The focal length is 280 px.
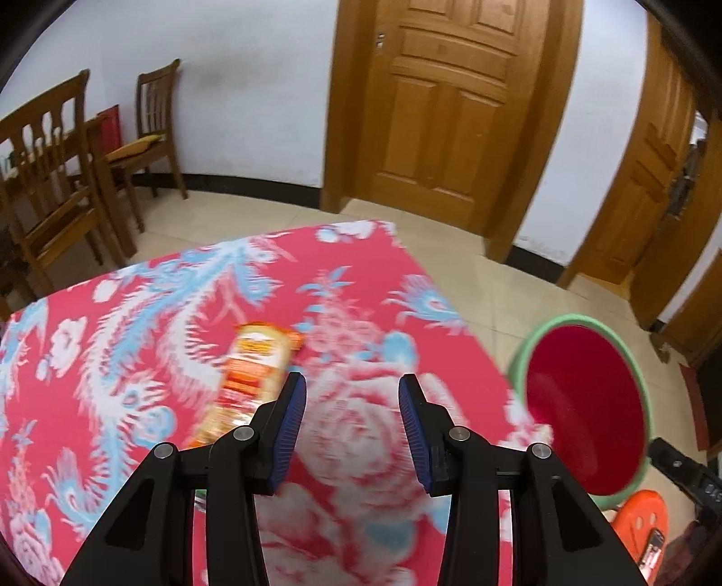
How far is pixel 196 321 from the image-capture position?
0.206m

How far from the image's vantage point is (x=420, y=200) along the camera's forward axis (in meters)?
1.400

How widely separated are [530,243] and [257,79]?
1.554 metres

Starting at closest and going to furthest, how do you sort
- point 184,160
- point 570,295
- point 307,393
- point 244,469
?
point 244,469, point 307,393, point 570,295, point 184,160

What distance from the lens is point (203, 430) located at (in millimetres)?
136

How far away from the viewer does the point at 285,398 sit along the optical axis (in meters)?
0.097

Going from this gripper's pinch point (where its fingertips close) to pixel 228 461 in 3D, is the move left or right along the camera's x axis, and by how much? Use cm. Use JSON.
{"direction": "left", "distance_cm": 3.4}

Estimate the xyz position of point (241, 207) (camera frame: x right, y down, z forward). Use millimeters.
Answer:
(-631, -567, 1388)

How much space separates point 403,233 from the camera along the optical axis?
4.367 feet

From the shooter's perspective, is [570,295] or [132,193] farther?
[570,295]

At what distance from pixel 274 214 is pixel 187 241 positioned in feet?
1.538

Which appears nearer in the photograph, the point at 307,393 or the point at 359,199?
the point at 307,393

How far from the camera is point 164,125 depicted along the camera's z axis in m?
1.054

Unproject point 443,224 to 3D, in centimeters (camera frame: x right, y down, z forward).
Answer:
(49.5, -47.4, 145.3)

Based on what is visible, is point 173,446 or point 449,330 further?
point 449,330

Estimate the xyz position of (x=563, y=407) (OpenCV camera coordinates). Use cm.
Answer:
(36.3, 17.1, 36.3)

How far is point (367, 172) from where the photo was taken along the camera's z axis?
137.9 centimetres

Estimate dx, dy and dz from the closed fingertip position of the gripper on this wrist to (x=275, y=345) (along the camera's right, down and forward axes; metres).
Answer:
(-0.052, -0.011, 0.046)

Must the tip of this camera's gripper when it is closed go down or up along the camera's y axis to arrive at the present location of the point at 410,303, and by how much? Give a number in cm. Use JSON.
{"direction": "up", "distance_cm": 4.0}

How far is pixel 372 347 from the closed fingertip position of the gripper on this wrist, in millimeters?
82

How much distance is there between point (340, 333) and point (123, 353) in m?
0.190

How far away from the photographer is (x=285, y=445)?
8.2 cm

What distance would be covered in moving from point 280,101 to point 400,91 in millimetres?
569

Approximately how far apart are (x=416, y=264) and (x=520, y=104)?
1.274 meters

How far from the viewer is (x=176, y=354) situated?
18.3cm

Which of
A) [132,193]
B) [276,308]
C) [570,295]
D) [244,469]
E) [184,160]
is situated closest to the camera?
[244,469]

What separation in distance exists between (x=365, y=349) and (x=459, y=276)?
3.528 ft
